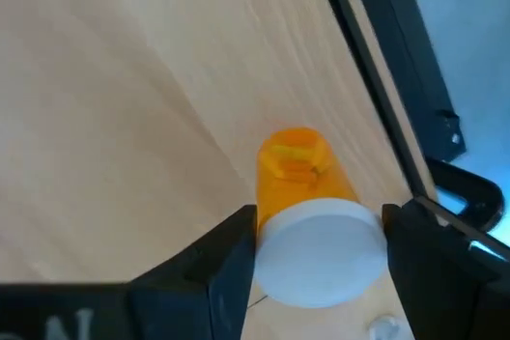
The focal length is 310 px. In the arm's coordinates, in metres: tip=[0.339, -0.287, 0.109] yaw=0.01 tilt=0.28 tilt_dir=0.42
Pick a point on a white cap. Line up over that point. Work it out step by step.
White cap: at (321, 256)
Going straight down, the gripper lands at: (313, 225)
Gap right in the picture ≈ -0.002 m
Gap up in the picture ≈ -0.004 m
Picture right, in the arm's axes = (cos(yaw), sin(yaw)) = (cos(0.01), sin(0.01)) = (1.000, 0.010)
Picture up, in the arm's axes = (-sin(yaw), cos(yaw)) = (-0.010, 1.000)
Move = gap right × picture right + gap up × picture up = -0.002 × (1.000, 0.010) + (-0.004) × (-0.010, 1.000) = (-0.002, -0.004) m
New position = tip + move = (0.339, -0.287) + (-0.002, -0.004) = (0.337, -0.291) m
Distance to move = √((-0.002)² + (-0.004)²) = 0.004 m
Already lined up (within 0.02 m)? 0.004 < 0.02, so yes
